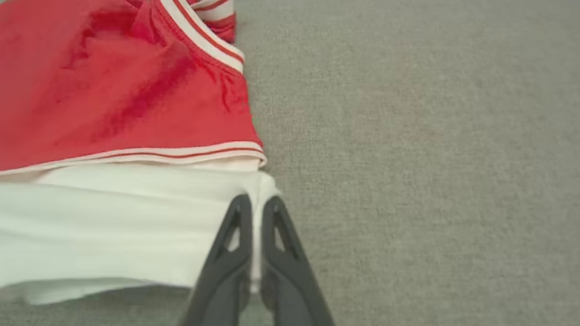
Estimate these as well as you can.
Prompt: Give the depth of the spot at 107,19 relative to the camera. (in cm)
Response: 23.0 cm

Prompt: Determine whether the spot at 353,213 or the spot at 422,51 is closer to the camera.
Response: The spot at 353,213

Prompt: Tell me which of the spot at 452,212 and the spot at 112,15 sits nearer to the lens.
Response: The spot at 452,212

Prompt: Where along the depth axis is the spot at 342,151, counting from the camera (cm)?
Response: 20.7 cm

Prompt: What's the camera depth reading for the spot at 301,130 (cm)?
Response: 21.6 cm

